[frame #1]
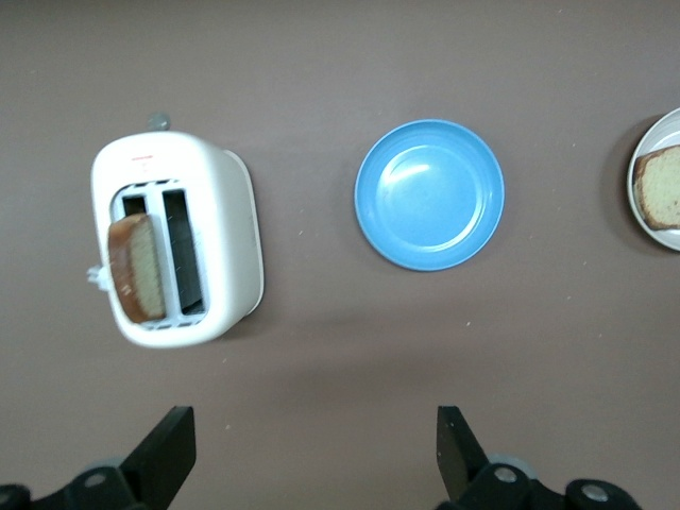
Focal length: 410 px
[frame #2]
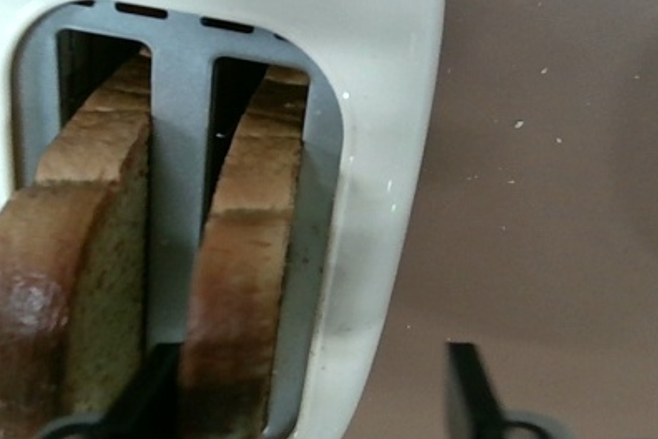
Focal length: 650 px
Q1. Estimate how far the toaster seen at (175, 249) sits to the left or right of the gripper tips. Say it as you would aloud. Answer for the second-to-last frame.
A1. left by one hundred sixty-seven millimetres

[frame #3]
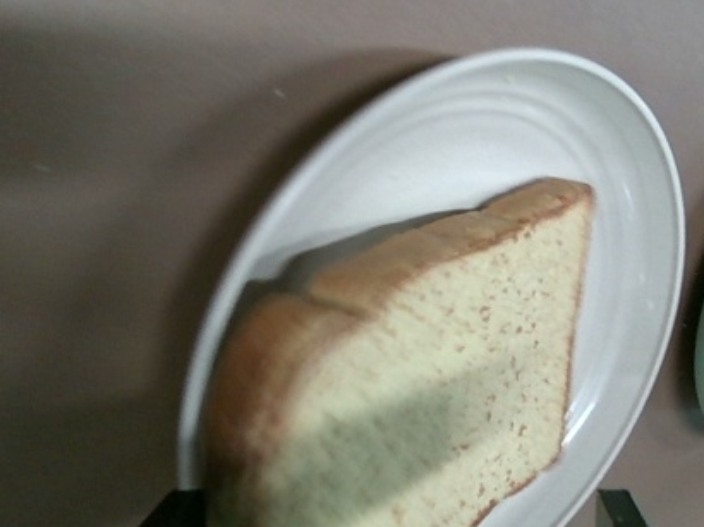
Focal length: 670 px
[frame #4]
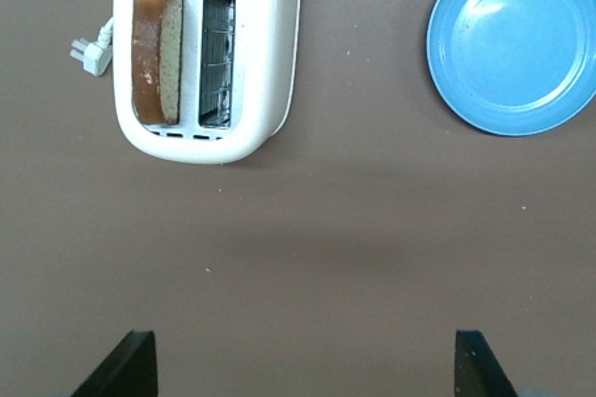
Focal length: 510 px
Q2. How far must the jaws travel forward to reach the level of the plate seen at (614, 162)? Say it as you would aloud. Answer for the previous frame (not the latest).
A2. eighty-eight millimetres

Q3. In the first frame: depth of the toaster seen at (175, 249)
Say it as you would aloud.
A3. four hundred thirty-three millimetres

